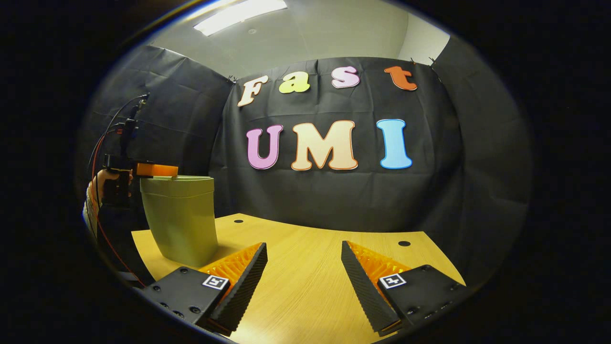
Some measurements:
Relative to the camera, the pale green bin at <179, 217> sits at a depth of 287 mm.
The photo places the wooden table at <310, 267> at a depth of 396 mm.
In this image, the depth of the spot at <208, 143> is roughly 1053 mm.
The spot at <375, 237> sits 618 mm from the camera.
